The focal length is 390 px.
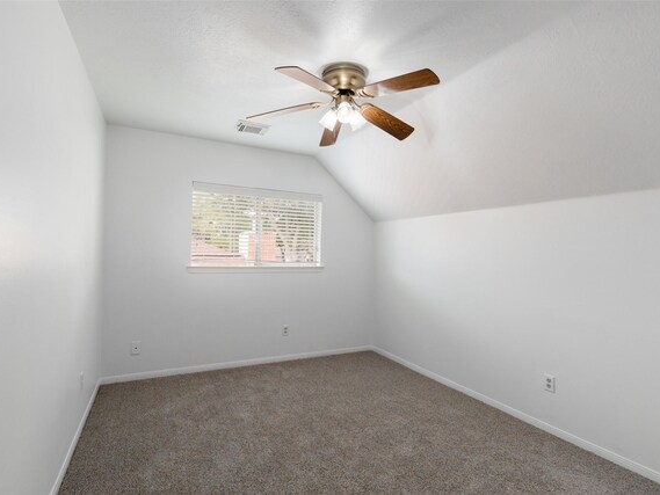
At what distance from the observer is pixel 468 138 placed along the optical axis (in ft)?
9.39

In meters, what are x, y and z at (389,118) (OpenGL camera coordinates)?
(0.35, 0.77, -2.34)

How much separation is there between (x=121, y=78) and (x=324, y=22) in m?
1.52

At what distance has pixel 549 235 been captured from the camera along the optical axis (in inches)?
113

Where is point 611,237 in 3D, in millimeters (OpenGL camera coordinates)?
(1776, 66, -2517)

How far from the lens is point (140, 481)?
2072 mm

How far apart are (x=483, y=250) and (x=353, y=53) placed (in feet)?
6.68

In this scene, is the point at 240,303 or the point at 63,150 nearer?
the point at 63,150

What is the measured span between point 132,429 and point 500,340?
112 inches

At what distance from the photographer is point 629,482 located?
7.36 feet

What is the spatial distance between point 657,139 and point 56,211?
3078 mm

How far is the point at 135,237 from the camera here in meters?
3.61

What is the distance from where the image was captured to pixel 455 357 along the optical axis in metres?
3.66

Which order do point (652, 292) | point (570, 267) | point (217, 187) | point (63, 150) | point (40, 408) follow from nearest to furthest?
point (40, 408), point (63, 150), point (652, 292), point (570, 267), point (217, 187)

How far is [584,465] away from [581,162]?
6.03 feet

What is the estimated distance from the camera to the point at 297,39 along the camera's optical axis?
2.08m

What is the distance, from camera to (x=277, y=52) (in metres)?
2.21

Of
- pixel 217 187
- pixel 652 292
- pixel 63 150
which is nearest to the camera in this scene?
pixel 63 150

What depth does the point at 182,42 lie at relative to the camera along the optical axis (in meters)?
2.12

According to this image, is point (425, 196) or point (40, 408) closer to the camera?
point (40, 408)

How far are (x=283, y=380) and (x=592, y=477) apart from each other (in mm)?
2389

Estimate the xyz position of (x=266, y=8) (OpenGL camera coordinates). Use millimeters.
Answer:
(-303, 1132, -1837)

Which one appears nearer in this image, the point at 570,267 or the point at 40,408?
the point at 40,408
